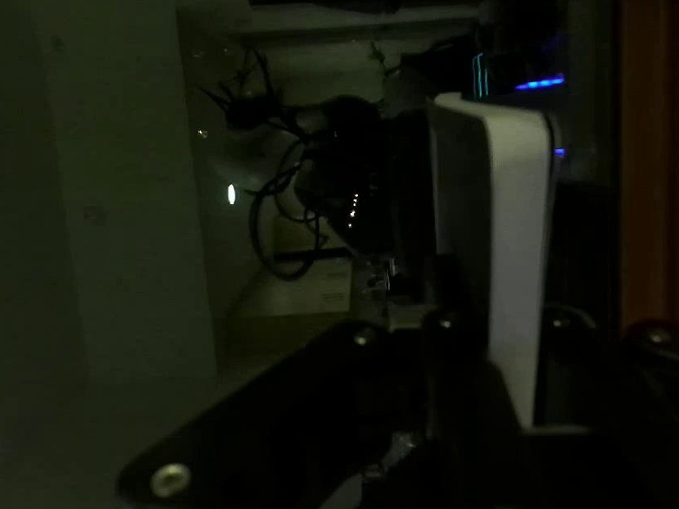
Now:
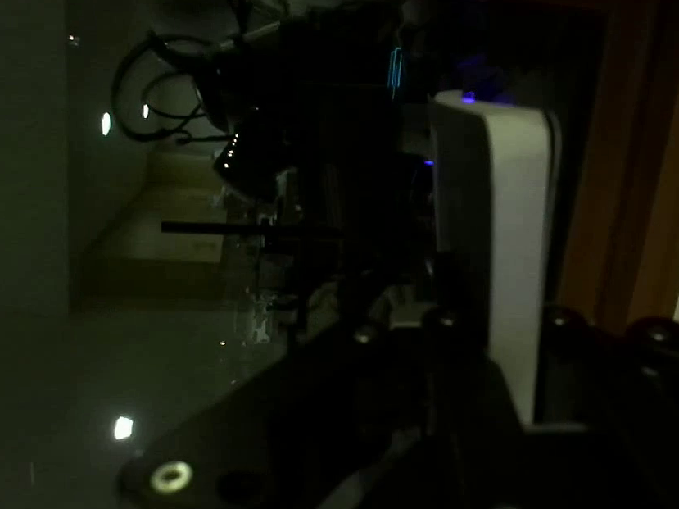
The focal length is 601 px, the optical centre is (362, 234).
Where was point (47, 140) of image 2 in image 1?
[183, 216]
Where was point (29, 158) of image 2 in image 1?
[171, 235]
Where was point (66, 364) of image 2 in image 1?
hidden
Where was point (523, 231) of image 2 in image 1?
moved
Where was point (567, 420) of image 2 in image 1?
on the gripper
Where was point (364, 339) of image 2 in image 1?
on the gripper
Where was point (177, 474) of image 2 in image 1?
on the gripper
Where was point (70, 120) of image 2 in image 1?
[200, 195]
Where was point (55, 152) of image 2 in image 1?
[191, 225]
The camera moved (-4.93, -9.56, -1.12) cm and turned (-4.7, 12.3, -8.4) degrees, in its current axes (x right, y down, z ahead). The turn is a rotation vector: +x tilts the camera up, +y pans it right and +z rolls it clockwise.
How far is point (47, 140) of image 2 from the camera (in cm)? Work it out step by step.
In image 1: (183, 216)
Lens distortion: small
Corrected for the turn = (183, 216) rotated by (4.7, -12.3, 8.4) degrees = (38, 124)
Shift in y = 124 - 140 = -16 px
Pixels from centre = 124 - 234 = -110 px
Depth = (focal length · move down - pixels from centre · move ahead) / shift = (601 · (-9.56) - (-110) · (-1.12)) / (-16) = (-5745.56 - 123.2) / (-16) = -5868.76 / (-16) = 366.8 cm
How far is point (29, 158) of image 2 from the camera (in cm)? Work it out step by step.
In image 1: (171, 235)
Lens distortion: small
Corrected for the turn = (171, 235) rotated by (4.7, -12.3, 8.4) degrees = (21, 142)
Shift in y = 142 - 158 = -16 px
Pixels from centre = 142 - 234 = -92 px
Depth = (focal length · move down - pixels from centre · move ahead) / shift = (601 · (-9.56) - (-92) · (-1.12)) / (-16) = (-5745.56 - 103.04) / (-16) = -5848.6 / (-16) = 365.5 cm
